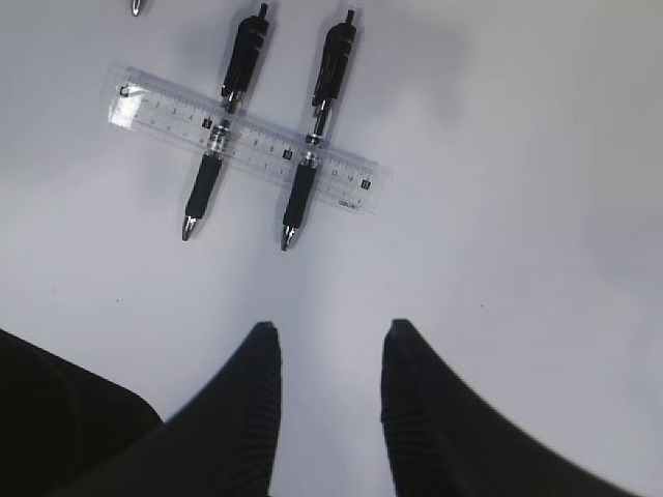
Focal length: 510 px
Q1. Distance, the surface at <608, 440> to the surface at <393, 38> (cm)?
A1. The distance is about 29.3 cm.

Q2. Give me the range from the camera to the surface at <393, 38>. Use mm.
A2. About 306 mm from the camera.

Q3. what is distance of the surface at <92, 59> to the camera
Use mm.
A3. Approximately 305 mm.

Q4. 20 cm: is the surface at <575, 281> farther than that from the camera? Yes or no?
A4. Yes.

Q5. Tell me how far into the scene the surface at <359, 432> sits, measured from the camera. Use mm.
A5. Estimated at 335 mm.

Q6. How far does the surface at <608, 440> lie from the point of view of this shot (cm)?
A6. Roughly 33.6 cm.

